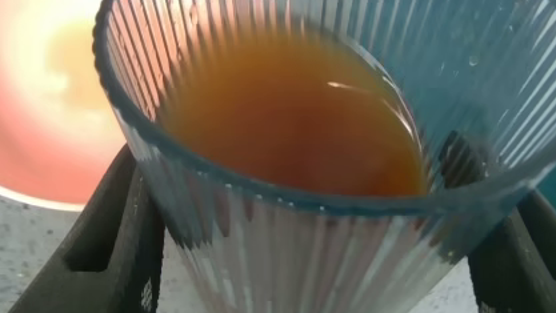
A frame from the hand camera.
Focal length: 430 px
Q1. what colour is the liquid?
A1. The liquid is amber-brown.

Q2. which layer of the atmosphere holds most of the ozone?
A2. Most of the ozone is in the stratosphere.

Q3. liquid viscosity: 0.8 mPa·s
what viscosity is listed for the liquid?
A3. The listed viscosity is 0.8 mPa·s.

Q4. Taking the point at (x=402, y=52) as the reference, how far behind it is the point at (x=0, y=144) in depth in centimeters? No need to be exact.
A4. 5cm

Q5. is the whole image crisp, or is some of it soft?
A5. Some of it is soft, with parts of the image looking blurry.

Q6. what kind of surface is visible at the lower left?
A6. A grey speckled surface.

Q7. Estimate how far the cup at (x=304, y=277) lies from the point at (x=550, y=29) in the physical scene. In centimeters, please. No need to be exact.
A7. 7cm

